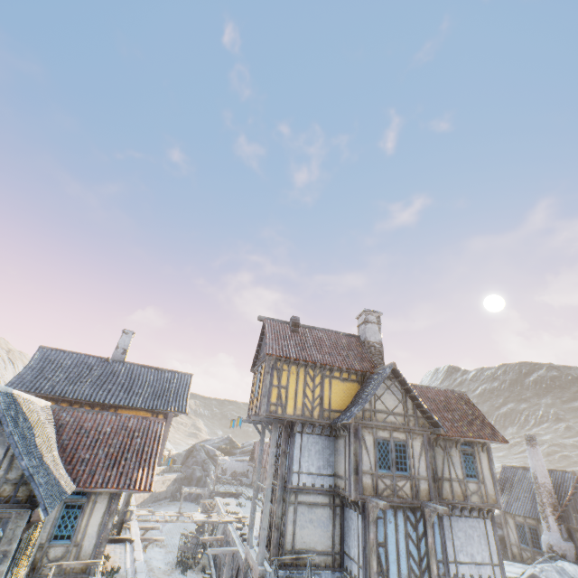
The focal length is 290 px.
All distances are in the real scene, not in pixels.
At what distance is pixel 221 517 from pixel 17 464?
19.8 m

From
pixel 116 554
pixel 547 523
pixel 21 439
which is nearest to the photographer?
pixel 21 439

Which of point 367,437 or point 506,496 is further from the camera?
point 506,496

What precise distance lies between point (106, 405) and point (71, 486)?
736 cm

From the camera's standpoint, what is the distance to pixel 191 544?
23.8 meters

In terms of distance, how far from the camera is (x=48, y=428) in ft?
40.1

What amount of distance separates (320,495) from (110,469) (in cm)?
990

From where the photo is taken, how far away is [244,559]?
1472 centimetres

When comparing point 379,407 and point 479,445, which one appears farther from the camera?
point 479,445

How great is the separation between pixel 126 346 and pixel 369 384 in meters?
17.8

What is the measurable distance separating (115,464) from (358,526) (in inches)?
445

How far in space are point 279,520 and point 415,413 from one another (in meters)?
8.32

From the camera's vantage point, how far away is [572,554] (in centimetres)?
1723

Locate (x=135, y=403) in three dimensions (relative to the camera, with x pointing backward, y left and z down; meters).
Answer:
(-18.64, 9.93, 7.37)

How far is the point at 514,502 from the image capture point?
21656mm

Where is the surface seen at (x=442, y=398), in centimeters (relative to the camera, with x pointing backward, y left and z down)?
(-1820, -964, 691)

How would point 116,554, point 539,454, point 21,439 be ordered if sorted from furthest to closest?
point 539,454 > point 116,554 > point 21,439

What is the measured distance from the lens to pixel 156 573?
21.1 meters

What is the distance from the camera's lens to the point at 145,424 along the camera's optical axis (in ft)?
51.7

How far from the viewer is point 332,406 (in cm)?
1571

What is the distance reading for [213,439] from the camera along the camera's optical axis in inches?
2426

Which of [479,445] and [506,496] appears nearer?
[479,445]

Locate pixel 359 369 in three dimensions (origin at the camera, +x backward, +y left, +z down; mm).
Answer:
(-16719, -4101, 4676)
